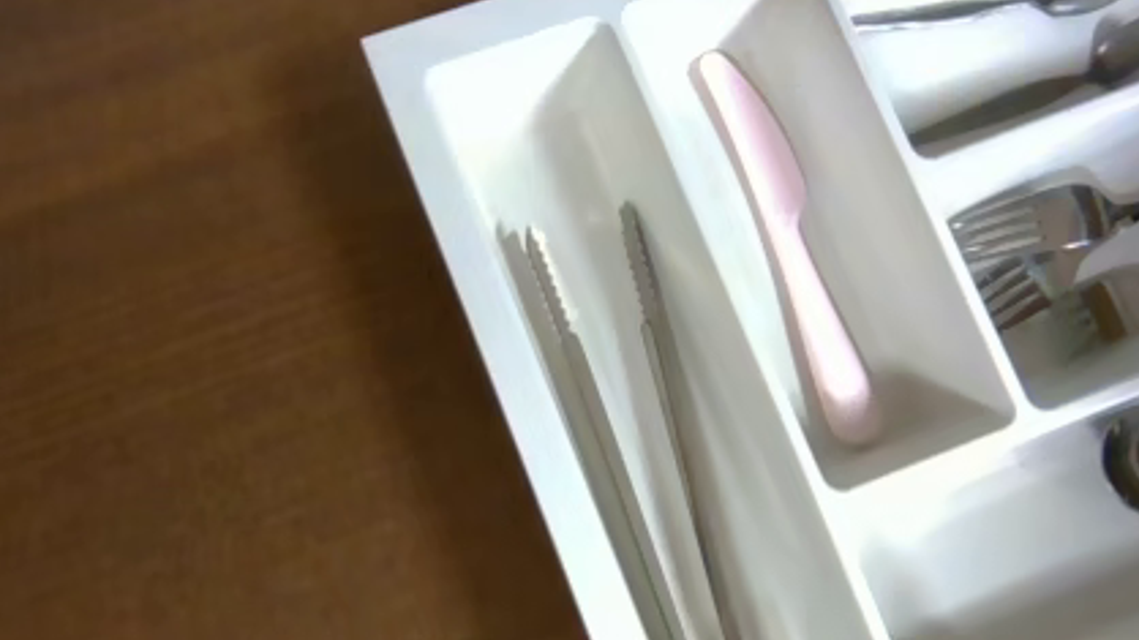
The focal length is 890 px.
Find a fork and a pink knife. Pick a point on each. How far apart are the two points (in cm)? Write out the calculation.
Fork: pixel (1061, 219), depth ≈ 36.5 cm
Pink knife: pixel (758, 145), depth ≈ 37.2 cm
Gap in the image plane ≈ 12.8 cm
Depth gap = 37.2 - 36.5 = 0.7 cm
Total distance = sqrt(gap in the image plane^2 + depth gap^2) = sqrt(12.8^2 + 0.7^2) = 12.8 cm
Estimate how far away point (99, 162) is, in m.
0.370
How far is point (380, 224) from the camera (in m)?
0.369
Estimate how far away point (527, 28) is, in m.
0.329
